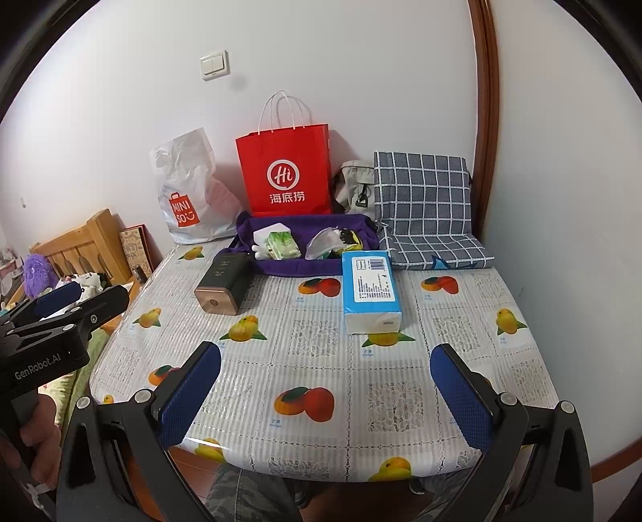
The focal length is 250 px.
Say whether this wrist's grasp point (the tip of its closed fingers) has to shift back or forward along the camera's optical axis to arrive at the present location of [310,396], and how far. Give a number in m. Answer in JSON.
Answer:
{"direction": "forward", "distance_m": 0.187}

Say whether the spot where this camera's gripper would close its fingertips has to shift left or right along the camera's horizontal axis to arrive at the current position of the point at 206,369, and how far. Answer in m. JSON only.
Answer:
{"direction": "left", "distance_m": 0.053}

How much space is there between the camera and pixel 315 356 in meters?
0.36

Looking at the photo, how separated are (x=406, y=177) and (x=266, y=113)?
434mm

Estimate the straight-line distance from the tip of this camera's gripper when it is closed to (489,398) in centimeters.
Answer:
8.6

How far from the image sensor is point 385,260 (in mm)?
449

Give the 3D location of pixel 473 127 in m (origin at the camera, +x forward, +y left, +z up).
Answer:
(0.574, -0.461, 0.454)

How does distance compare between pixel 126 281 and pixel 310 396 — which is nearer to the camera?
pixel 310 396

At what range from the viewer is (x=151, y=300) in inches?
19.18

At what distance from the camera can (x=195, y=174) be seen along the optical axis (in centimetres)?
52.3

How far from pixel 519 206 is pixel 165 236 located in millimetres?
1243

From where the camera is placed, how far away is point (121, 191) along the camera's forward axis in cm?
71.9

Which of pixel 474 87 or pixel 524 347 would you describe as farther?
pixel 474 87

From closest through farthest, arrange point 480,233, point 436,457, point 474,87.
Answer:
point 436,457 → point 474,87 → point 480,233

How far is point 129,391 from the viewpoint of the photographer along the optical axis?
29.9 cm

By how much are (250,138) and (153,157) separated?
0.906ft

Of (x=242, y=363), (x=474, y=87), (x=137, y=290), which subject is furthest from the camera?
(x=137, y=290)

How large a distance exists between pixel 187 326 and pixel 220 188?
1.242 ft

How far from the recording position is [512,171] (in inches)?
19.75

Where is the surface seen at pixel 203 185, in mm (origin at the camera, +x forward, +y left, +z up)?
(540, 308, 219)

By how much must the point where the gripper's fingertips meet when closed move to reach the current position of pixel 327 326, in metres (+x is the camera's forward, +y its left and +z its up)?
(0.286, -0.001, -0.055)

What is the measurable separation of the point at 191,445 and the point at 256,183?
60.9 centimetres

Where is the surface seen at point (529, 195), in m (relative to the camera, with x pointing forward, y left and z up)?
(0.452, -0.523, 0.200)

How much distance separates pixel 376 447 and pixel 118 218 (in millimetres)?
1223

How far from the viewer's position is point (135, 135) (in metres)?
0.59

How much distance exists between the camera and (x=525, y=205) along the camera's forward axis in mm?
479

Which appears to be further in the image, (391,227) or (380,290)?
(391,227)
